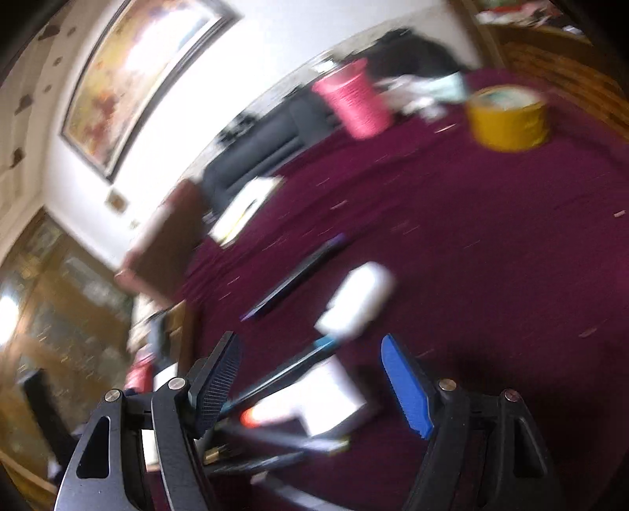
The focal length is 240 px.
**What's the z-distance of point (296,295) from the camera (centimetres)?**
That's 27.4 centimetres.

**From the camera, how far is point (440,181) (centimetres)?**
About 23.1 centimetres.

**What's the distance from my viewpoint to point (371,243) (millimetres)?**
Depth: 248 millimetres.

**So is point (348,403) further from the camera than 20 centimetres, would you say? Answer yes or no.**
No

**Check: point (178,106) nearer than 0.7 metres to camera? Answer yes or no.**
No

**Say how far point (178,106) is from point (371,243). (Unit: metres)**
roughly 1.833 metres

